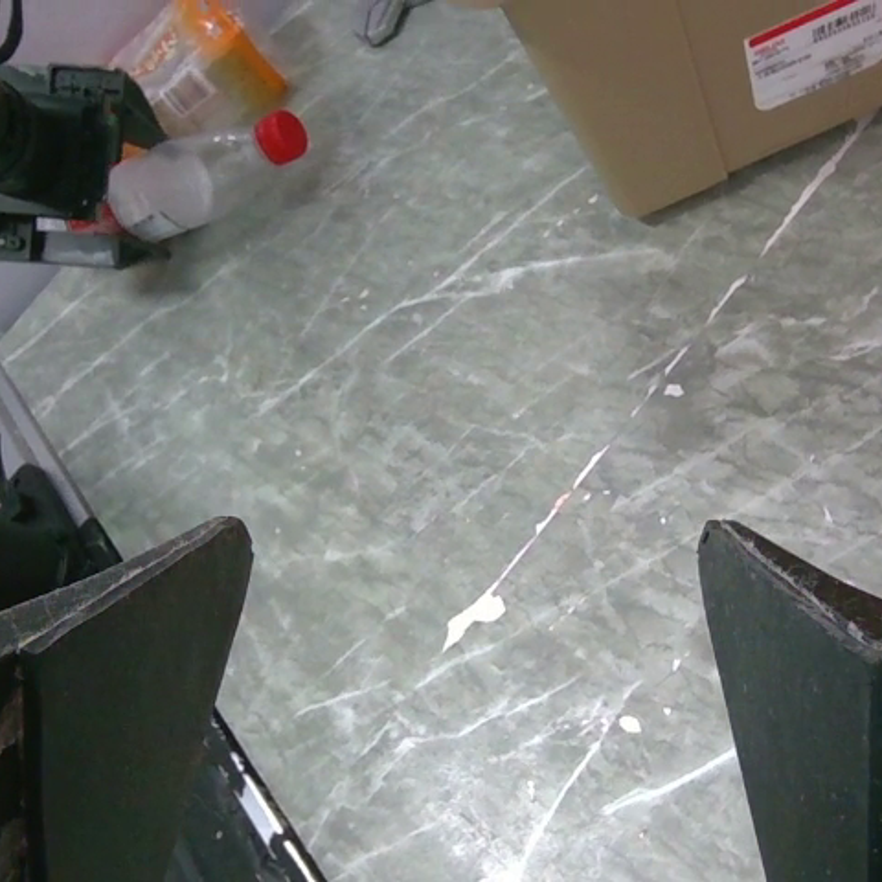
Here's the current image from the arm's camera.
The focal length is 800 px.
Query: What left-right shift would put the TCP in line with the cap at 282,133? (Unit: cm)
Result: 14.0 centimetres to the left, roughly.
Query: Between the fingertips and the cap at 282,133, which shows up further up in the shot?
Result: The cap at 282,133 is further up in the shot.
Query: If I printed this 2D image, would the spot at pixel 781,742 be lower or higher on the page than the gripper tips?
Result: In the 2D image, the spot at pixel 781,742 appears lower than the gripper tips.
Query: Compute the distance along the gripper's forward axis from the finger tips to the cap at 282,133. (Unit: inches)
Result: Something like 15.7 inches.
